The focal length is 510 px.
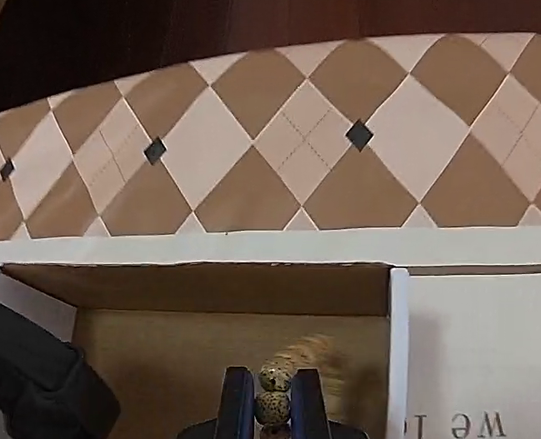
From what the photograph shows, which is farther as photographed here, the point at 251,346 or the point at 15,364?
the point at 251,346

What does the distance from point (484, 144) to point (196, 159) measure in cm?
16.3

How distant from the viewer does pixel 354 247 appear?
0.255 meters

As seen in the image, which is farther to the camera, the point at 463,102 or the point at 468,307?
the point at 463,102

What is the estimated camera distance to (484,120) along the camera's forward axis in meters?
0.265

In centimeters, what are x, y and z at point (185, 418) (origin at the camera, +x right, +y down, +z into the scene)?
(-4.2, 9.8, 23.9)

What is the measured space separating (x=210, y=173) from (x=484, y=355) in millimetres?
176

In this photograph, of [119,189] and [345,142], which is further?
[119,189]

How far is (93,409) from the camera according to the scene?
0.554 ft

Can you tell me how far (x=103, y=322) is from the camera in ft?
0.878

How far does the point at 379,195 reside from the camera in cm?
26.3

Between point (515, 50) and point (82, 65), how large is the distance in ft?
3.077

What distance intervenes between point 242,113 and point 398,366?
0.187 metres

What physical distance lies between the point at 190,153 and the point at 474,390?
20.2 cm

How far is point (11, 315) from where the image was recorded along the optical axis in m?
0.165

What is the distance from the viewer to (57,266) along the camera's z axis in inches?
8.36

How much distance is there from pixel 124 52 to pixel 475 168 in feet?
2.942

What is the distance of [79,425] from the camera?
162mm

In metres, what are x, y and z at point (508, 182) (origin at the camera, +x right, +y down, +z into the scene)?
(0.125, -0.021, 0.249)

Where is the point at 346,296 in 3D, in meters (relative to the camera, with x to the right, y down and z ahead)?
(0.032, 0.032, 0.213)

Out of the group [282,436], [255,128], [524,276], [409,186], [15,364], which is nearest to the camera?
[282,436]

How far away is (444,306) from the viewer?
9.22 inches

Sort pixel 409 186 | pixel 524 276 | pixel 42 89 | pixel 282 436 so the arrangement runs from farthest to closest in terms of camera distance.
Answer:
pixel 42 89 > pixel 409 186 > pixel 524 276 > pixel 282 436
